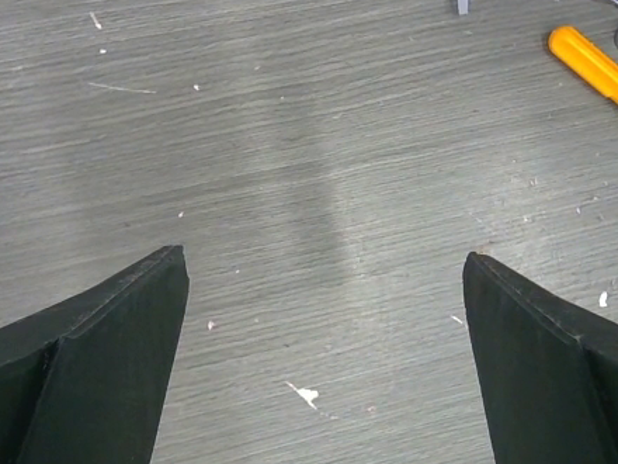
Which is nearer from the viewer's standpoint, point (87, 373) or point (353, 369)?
point (87, 373)

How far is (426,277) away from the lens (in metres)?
0.328

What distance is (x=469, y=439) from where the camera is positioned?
0.335 metres

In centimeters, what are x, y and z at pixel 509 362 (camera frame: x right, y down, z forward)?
(4.1, 2.6, 11.1)

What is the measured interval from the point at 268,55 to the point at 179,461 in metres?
0.239

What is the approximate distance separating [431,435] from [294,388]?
0.287 feet

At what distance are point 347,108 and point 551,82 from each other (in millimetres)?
127

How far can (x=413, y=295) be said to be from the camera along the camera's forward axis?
1.076 ft

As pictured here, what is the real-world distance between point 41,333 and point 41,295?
0.250 m

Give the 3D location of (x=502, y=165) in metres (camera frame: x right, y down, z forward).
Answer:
(0.117, -0.040, 0.327)

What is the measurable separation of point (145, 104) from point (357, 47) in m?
0.127

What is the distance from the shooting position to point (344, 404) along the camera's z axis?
329mm

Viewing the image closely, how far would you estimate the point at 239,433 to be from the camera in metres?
0.326

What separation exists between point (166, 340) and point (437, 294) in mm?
224

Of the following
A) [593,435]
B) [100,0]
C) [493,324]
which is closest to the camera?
[593,435]

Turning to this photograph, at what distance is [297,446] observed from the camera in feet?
1.078

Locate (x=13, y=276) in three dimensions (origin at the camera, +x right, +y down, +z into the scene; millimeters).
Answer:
(-164, 24, 314)

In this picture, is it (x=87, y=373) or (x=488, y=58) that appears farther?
(x=488, y=58)

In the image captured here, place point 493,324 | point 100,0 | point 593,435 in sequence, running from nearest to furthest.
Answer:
point 593,435, point 493,324, point 100,0

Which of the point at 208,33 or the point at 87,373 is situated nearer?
the point at 87,373

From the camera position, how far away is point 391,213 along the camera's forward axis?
32.4cm

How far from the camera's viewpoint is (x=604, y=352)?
0.079 metres

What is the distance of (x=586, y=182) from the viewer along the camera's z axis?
0.330m
